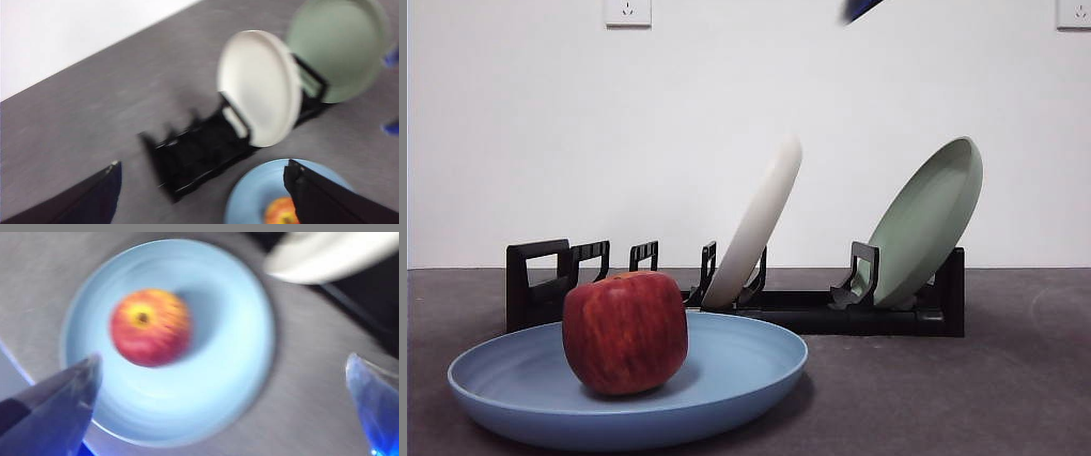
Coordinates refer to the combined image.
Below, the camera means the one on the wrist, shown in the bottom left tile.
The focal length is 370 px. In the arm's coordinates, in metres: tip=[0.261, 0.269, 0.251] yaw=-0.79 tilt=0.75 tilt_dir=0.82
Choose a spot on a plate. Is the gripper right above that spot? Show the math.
Plate: pixel (221, 344)
Where the gripper would land: (232, 409)
Gap right in the picture ≈ -0.012 m
Gap up in the picture ≈ 0.062 m
Picture right, in the arm's axes = (cos(yaw), sin(yaw)) = (cos(-0.79), sin(-0.79)) = (0.704, -0.710)
Picture up, in the arm's axes = (-sin(yaw), cos(yaw)) = (0.710, 0.704)
Move = gap right × picture right + gap up × picture up = -0.012 × (0.704, -0.710) + 0.062 × (0.710, 0.704) = (0.036, 0.052) m
Goal = tip + move = (0.261, 0.269) + (0.036, 0.052) = (0.297, 0.321) m
Length of the move = √(0.036² + 0.052²) = 0.063 m
Lined up (within 0.02 m)? 0.063 ≥ 0.02, so no
